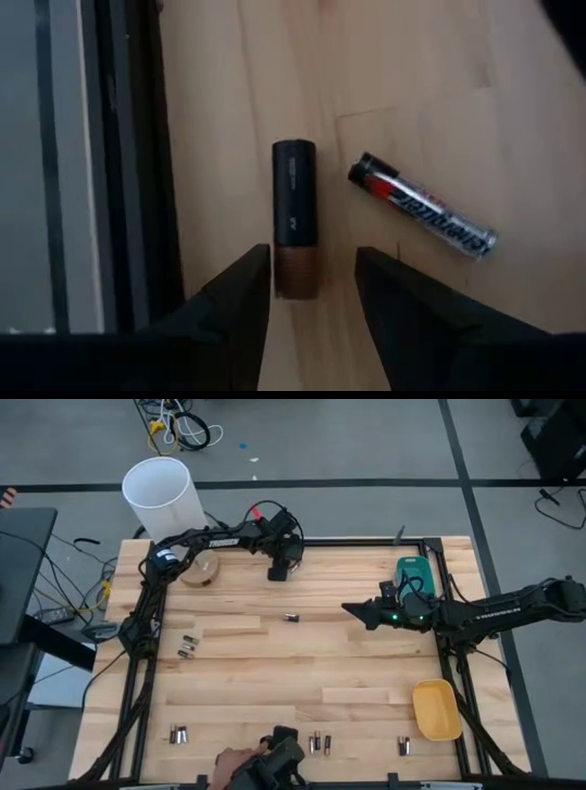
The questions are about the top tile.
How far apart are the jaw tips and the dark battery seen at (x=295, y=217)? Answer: 0.7 in from the fingertips.
